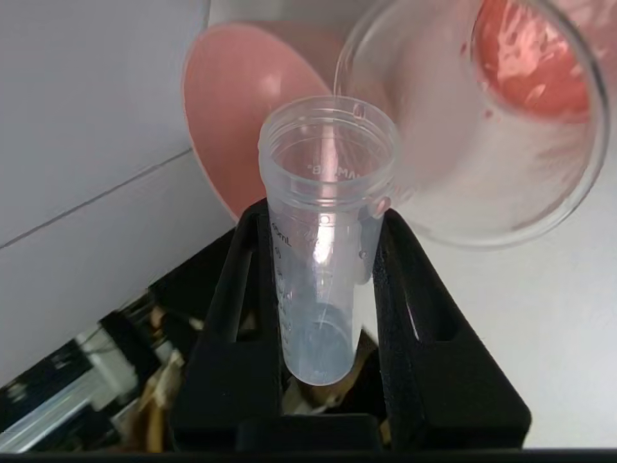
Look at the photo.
Tell me the distance from the camera to point <35, 291>. [m]
0.438m
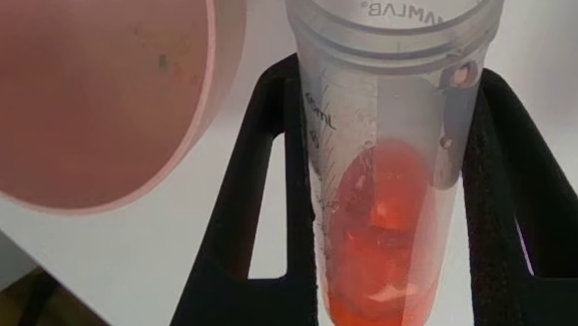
Tell me the distance from the camera to point <155, 178>. [m]
0.227m
